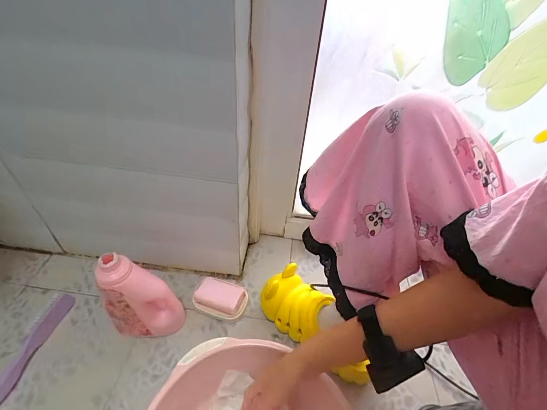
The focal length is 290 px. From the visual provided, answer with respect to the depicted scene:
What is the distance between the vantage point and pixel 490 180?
1.078 ft

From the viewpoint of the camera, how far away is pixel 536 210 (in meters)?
0.243

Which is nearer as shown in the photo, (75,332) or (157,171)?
(157,171)

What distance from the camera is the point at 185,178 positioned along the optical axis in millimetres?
507

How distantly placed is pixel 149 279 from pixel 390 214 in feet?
1.405

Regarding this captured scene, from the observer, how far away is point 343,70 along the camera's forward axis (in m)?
0.480

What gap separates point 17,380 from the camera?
52.4 centimetres

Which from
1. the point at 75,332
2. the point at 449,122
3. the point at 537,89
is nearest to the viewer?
the point at 449,122

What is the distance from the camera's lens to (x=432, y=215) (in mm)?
354

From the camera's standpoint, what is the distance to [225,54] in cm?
36.4

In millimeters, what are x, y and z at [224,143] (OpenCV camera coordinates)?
(-80, -100, 468)

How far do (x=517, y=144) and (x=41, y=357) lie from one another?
0.986m

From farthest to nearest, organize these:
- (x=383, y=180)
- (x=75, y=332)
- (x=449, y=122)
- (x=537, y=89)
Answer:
(x=75, y=332) > (x=537, y=89) > (x=383, y=180) > (x=449, y=122)

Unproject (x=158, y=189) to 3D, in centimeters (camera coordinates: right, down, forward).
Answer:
(-21.7, -3.0, 54.0)

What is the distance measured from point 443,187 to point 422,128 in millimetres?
75

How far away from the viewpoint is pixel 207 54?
0.352 meters

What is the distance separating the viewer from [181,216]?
0.593 meters

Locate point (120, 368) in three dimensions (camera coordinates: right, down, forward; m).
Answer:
(-0.293, 0.314, 0.550)

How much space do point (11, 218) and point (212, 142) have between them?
1.708 ft

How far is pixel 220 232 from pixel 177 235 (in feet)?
0.328

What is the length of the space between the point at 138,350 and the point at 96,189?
0.330 meters

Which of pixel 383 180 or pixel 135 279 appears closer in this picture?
pixel 383 180

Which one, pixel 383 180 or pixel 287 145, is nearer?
pixel 383 180
